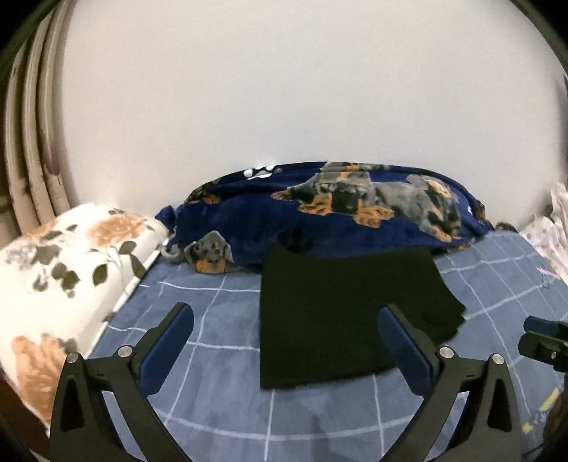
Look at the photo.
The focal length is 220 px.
(1) Can you measure point (x=381, y=300) to point (x=358, y=269)? Give it in cm. Leave out the unit.
Solution: 6.9
(2) Distance between point (x=343, y=400) and point (x=375, y=335) please
Give it in cm. Leave out the unit.
Solution: 9.7
(3) If I'm looking through this camera, how far away is point (x=422, y=99)? Give it in cm. Leave out the unit.
Solution: 40.6
(4) how about point (x=381, y=300), is it farther than 60cm from the camera
(yes/no)
Solution: No
(5) Can you tell if point (x=252, y=310) is closer to the camera than point (x=343, y=400)? (yes/no)
Solution: No
(6) What's the distance to point (x=375, y=335) from the camera position? Give it in cm. Leave out the unit.
Solution: 25.4
(7) Compute the depth of point (x=261, y=390) in camera coordinates. Give it in cm. Leave out the unit.
Solution: 22.4
(8) Please compute the straight-line distance between point (x=261, y=390) and point (x=422, y=99). Give it in cm. Leave out the unit.
Solution: 70.9
